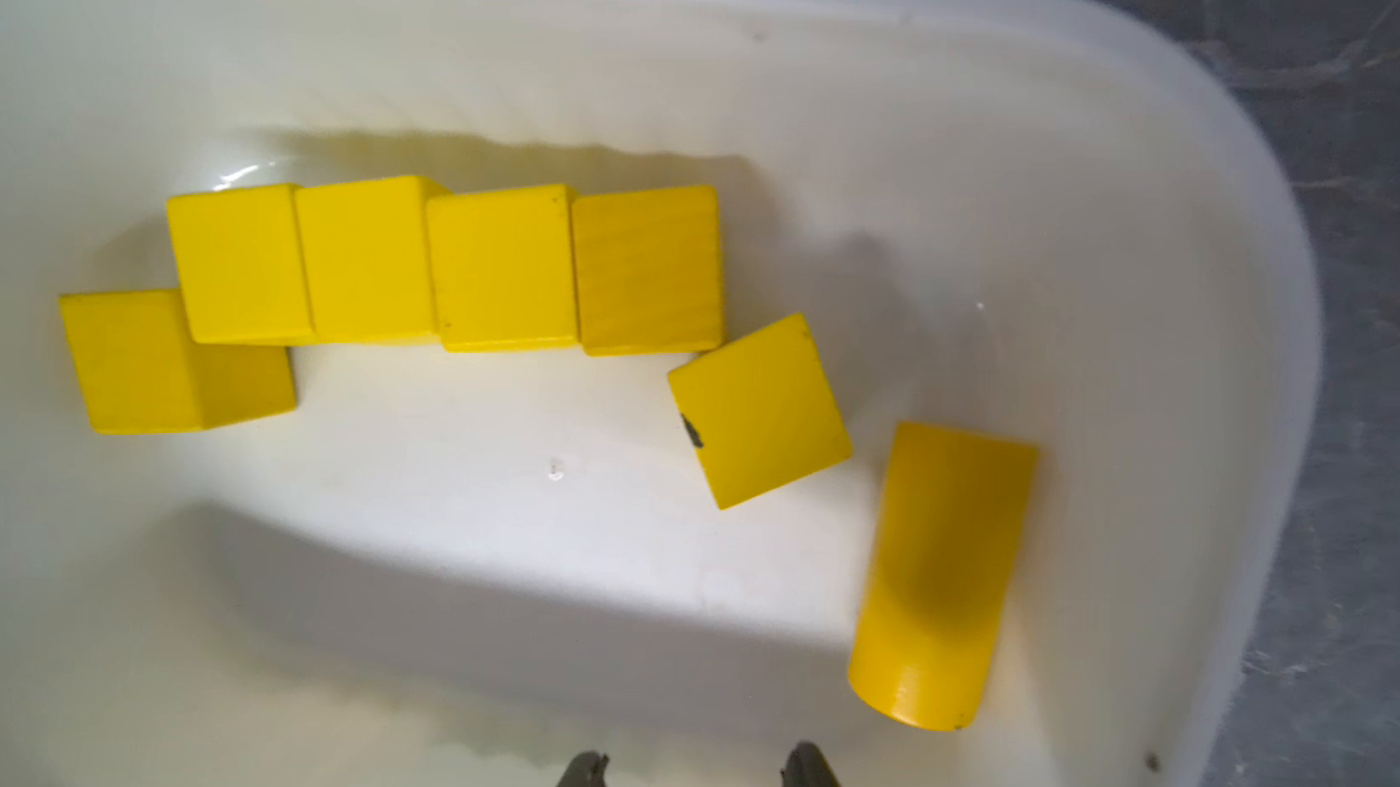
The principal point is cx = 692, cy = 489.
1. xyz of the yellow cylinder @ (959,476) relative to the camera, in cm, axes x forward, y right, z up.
[12.2, 5.8, -0.1]
